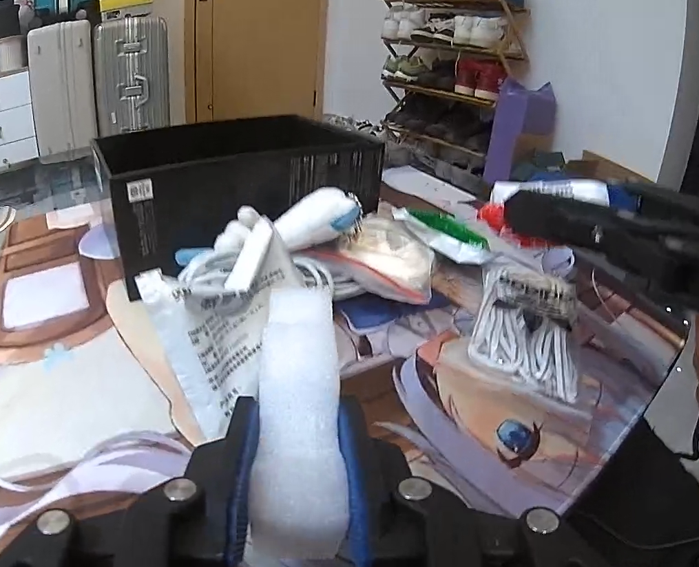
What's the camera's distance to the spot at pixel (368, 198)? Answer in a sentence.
The depth of the spot at pixel (368, 198) is 28.8 centimeters.
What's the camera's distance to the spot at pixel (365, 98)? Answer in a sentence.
The depth of the spot at pixel (365, 98) is 242.9 centimeters.
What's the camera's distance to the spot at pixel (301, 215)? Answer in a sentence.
The depth of the spot at pixel (301, 215) is 21.8 centimeters.
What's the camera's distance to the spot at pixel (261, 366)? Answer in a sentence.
The depth of the spot at pixel (261, 366) is 12.0 centimeters.
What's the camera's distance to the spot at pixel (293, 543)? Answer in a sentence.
The depth of the spot at pixel (293, 543) is 9.1 centimeters.
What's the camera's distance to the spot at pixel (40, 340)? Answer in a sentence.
The depth of the spot at pixel (40, 340) is 17.8 centimeters.
